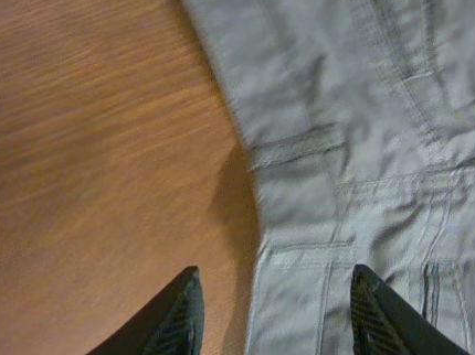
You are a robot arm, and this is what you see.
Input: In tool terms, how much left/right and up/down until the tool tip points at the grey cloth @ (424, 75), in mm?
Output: I'd say 83 millimetres right and 24 millimetres up.
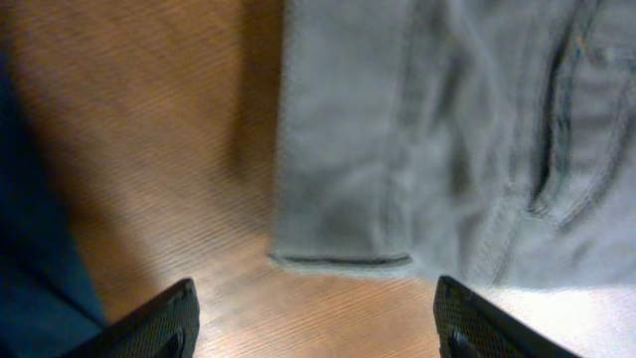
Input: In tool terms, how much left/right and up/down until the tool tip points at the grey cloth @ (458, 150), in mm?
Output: I'd say 55 millimetres right and 28 millimetres up.
